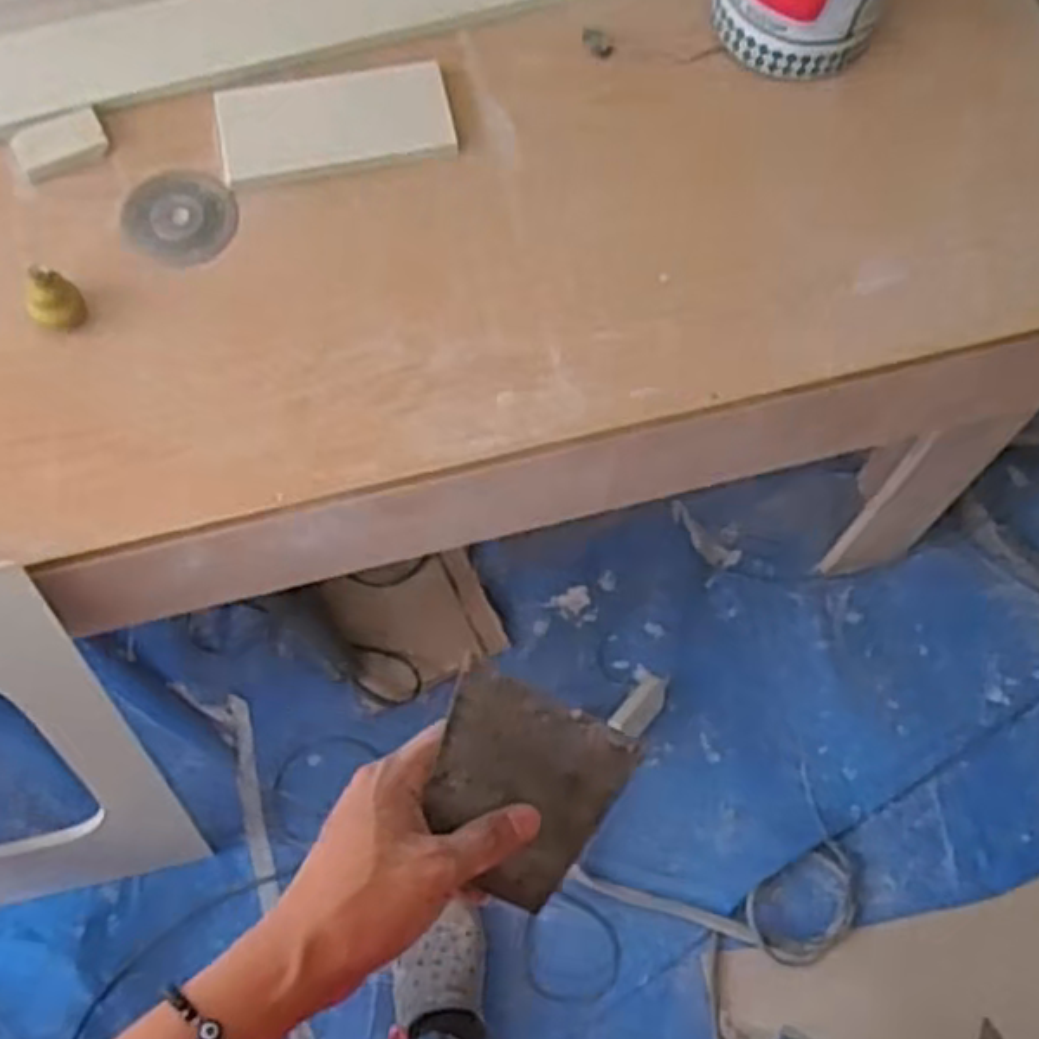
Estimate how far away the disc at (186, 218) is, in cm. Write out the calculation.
Edges: (120, 218), (238, 218)
Actual size ≈ 10.9 cm
Apparent size = 238 - 120 = 118 px
Focal length ≈ 1130 px
Distance = focal length · actual size / apparent size = 1130 · 10.9 / 118 = 104.4 cm
